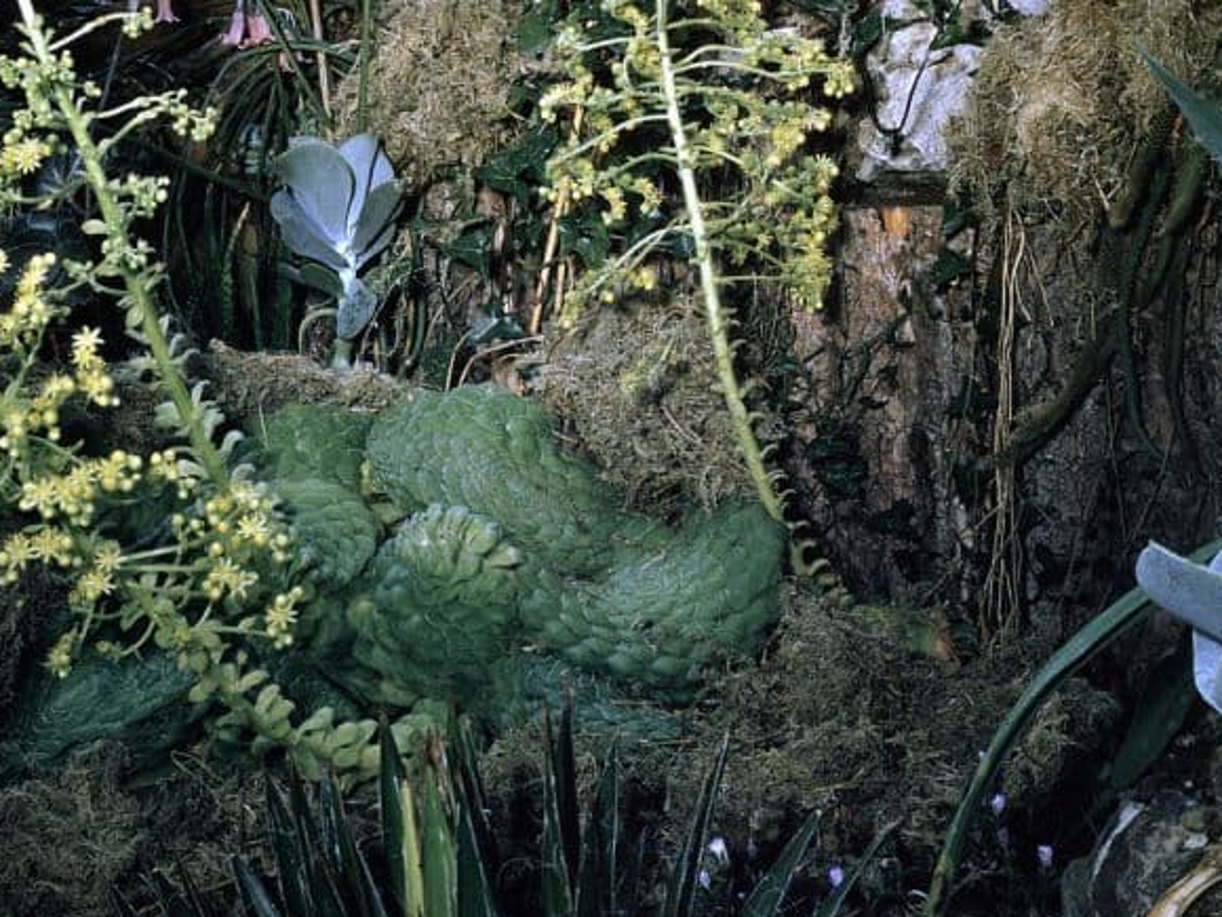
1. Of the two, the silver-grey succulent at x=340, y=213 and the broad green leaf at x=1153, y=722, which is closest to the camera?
The broad green leaf is nearer the lens.
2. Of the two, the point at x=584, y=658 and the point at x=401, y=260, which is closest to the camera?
The point at x=584, y=658 is nearer the lens.
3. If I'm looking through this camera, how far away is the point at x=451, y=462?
Roughly 5.0 feet from the viewpoint.
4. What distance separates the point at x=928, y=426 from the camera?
5.4 feet, roughly.
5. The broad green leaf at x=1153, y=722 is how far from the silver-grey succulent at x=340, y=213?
Around 2.5 feet.
